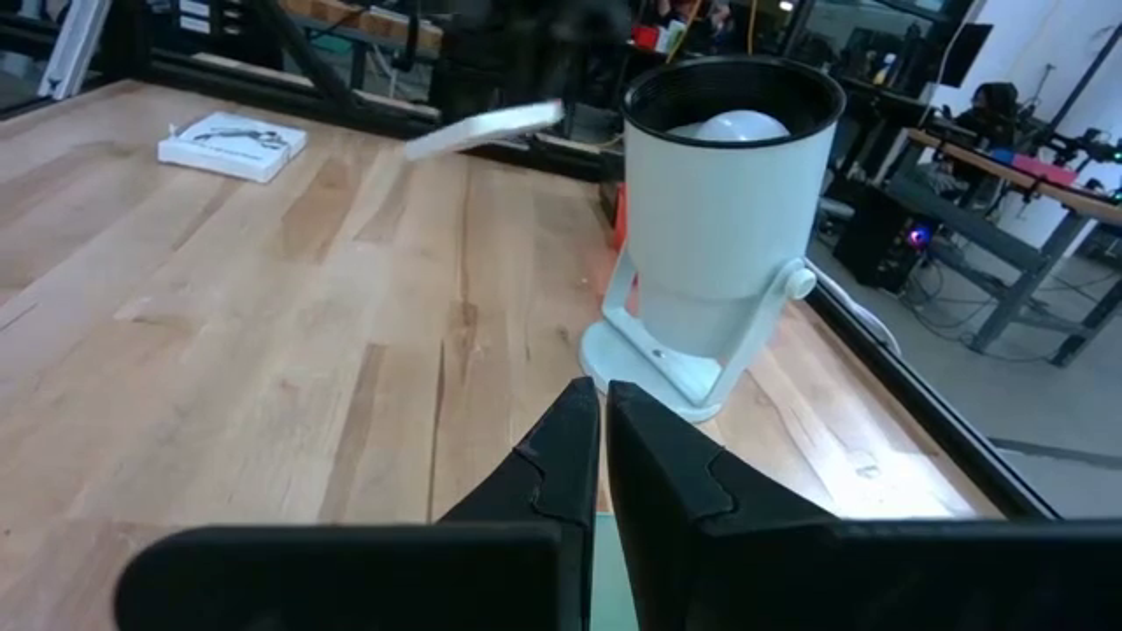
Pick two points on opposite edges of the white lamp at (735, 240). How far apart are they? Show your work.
Physical size ≈ 9.4 cm
Endpoints: (629, 222), (803, 252)
Size in pixels = sqrt((803 - 629)^2 + (252 - 222)^2) = 177 px
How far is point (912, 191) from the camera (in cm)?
329.5
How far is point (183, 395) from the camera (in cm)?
27.1
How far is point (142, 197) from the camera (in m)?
0.41
